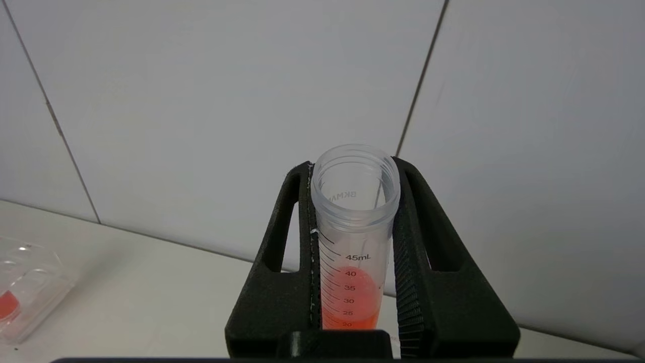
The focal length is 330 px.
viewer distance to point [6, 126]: 40.5 centimeters
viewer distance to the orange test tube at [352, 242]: 10.8 centimeters
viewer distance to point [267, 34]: 28.5 centimeters
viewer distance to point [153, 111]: 35.5 centimeters
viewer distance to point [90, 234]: 47.7 centimeters
